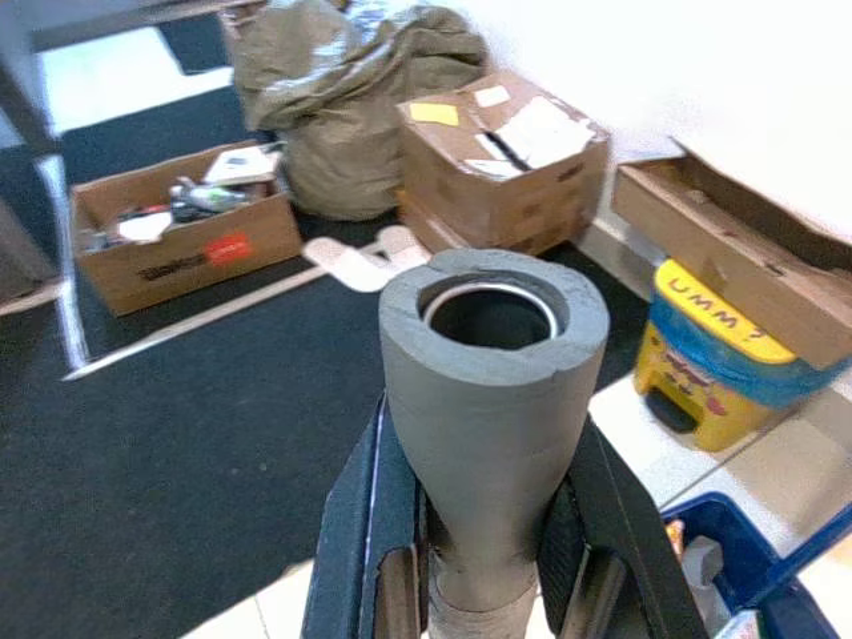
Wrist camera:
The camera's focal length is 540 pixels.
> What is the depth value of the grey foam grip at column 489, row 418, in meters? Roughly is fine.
0.06 meters
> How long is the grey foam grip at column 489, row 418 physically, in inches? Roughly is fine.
2 inches
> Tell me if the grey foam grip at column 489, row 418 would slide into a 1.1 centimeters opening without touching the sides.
no
